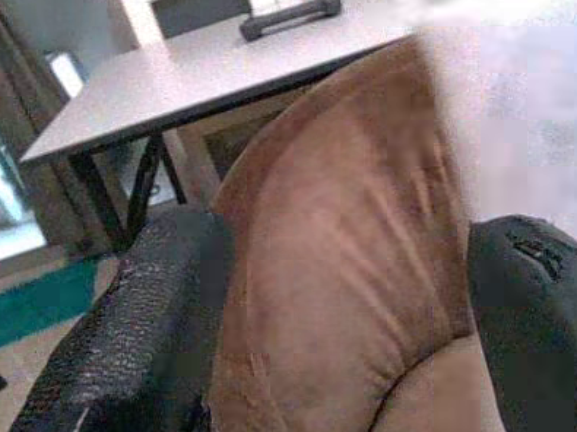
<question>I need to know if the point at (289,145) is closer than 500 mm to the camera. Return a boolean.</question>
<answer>False</answer>
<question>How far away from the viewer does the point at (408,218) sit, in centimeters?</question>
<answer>71.8 cm.</answer>
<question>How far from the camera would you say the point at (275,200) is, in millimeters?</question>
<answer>664 mm.</answer>
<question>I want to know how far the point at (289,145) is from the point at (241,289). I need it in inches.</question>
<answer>7.6 in.</answer>
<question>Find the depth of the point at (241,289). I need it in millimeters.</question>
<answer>611 mm.</answer>
